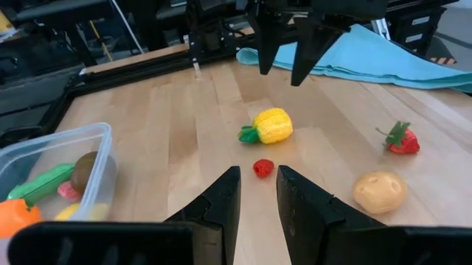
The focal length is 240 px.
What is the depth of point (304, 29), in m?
0.244
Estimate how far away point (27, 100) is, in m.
2.455
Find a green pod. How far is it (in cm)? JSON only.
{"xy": [30, 191], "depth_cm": 32.0}
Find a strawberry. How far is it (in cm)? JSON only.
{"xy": [402, 143], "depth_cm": 28.6}
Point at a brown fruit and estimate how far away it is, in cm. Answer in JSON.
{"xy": [84, 165], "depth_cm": 31.1}
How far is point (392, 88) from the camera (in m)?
0.398
